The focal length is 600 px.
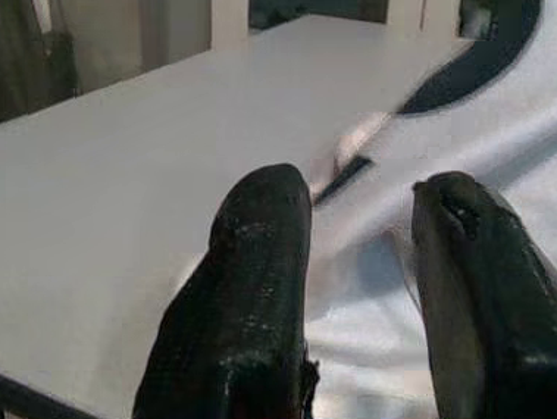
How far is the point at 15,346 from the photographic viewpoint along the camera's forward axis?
223mm

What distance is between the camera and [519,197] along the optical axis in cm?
16.1

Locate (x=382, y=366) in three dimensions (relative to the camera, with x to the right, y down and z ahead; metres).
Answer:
(0.032, 0.047, 0.182)

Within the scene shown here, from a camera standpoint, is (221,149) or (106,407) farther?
(221,149)

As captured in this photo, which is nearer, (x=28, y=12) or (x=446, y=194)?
(x=446, y=194)

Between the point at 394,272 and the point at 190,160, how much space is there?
0.216 meters

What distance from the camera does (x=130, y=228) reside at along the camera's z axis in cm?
29.8

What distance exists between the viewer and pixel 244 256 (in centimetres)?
7.2

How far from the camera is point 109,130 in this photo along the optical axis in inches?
16.44

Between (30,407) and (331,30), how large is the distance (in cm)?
67.1

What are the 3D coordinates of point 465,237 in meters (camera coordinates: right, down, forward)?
(0.024, 0.004, 0.075)

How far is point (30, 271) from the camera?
0.264m

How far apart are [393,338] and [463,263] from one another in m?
0.116

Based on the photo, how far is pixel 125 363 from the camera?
216mm

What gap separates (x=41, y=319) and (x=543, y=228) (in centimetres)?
18.3

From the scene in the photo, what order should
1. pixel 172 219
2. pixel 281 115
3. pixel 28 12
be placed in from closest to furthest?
pixel 172 219
pixel 281 115
pixel 28 12

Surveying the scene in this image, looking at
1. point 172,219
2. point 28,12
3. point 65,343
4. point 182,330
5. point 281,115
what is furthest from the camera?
point 28,12

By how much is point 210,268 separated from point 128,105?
1.377 feet

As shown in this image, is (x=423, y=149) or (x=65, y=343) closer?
(x=423, y=149)

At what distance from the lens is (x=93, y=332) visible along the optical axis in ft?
0.753

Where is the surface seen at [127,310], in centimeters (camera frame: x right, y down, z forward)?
(-5.9, 3.9, 24.1)

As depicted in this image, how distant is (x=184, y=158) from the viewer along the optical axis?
14.93 inches
